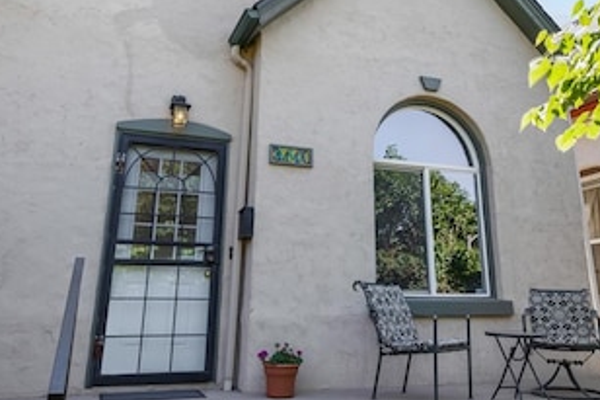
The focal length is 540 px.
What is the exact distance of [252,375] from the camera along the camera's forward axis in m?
5.08

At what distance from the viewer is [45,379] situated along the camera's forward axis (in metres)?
5.07

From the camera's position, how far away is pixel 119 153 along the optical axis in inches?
214

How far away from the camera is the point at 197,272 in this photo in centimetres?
559

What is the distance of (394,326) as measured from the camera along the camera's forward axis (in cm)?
496

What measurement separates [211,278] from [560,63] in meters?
4.04

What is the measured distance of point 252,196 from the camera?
531 cm

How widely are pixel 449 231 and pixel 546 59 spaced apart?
146 inches

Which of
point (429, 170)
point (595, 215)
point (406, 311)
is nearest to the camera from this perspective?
point (406, 311)

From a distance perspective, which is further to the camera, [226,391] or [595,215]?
[595,215]

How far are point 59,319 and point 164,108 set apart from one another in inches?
86.5

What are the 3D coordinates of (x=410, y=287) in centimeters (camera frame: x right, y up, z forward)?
(118, -89, 580)

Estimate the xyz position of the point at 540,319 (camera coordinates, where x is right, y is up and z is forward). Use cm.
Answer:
(239, -114, 538)

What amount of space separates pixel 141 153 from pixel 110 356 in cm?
192

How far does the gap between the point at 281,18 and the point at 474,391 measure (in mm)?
4185

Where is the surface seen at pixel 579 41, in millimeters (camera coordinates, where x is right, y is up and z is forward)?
(1388, 783, 2508)

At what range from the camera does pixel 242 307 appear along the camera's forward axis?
528 centimetres

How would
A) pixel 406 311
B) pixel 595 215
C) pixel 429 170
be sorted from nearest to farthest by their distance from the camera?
pixel 406 311 → pixel 429 170 → pixel 595 215

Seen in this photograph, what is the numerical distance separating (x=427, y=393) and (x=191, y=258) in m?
2.59

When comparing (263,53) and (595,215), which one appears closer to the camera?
(263,53)

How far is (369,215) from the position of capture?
5.58 metres

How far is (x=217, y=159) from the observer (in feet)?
19.0

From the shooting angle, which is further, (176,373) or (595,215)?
(595,215)
